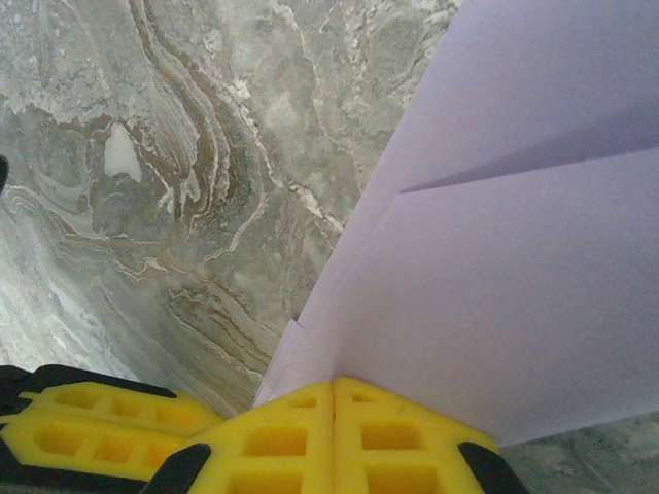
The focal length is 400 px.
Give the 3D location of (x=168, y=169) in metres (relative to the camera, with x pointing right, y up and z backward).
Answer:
(-0.048, 0.023, -0.118)

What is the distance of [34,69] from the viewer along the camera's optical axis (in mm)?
153

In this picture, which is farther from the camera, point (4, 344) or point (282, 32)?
point (4, 344)

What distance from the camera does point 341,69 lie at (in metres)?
0.08

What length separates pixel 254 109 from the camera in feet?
0.32

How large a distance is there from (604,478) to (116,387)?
0.396 feet

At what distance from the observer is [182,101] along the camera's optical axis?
11.0cm

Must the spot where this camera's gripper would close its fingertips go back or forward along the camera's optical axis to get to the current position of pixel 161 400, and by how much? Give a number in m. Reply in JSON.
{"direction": "forward", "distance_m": 0.025}

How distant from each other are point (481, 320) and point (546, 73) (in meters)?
0.04

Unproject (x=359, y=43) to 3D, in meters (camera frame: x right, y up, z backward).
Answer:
(0.006, 0.040, -0.079)

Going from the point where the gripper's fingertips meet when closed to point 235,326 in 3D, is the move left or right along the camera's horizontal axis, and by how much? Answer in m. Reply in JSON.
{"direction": "left", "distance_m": 0.028}

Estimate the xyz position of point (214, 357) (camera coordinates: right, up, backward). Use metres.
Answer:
(-0.035, -0.033, -0.120)

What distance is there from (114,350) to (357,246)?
0.388 feet

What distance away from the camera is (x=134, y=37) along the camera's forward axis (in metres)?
0.12

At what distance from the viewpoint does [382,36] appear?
0.08 meters

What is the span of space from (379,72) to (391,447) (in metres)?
0.07

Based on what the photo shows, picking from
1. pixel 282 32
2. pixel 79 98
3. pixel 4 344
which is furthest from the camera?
pixel 4 344

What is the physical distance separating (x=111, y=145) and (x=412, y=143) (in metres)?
0.11

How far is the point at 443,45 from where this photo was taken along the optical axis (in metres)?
0.07

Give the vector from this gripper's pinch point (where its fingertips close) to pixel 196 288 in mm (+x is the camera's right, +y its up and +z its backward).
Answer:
(-41, 23, -26)

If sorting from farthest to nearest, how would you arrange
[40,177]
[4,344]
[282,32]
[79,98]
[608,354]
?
[4,344]
[40,177]
[79,98]
[282,32]
[608,354]

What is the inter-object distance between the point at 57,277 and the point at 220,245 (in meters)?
0.11

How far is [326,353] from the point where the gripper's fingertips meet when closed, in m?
0.01

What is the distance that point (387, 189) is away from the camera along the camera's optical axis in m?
0.08

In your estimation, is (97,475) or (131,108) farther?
(131,108)

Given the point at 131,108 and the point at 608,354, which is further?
the point at 131,108

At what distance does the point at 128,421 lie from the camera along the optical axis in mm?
103
